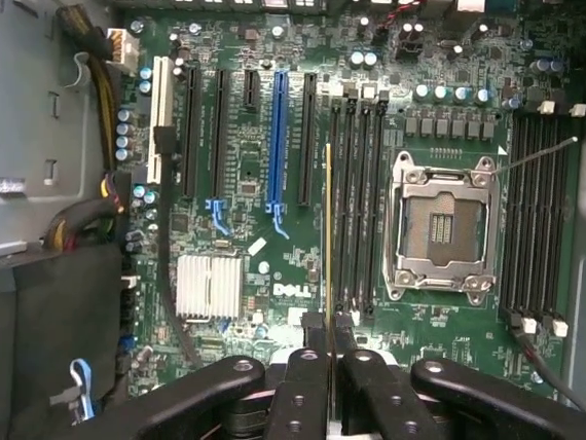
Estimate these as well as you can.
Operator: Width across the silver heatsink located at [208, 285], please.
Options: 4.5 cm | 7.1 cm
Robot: 4.5 cm
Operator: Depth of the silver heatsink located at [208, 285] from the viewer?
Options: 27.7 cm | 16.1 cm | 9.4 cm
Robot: 27.7 cm
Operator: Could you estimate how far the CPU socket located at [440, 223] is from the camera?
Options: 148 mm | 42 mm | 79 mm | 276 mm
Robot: 276 mm
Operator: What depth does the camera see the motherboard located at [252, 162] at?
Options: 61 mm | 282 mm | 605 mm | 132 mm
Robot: 282 mm
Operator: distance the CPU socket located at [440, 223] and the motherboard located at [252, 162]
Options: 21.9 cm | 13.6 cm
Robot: 13.6 cm
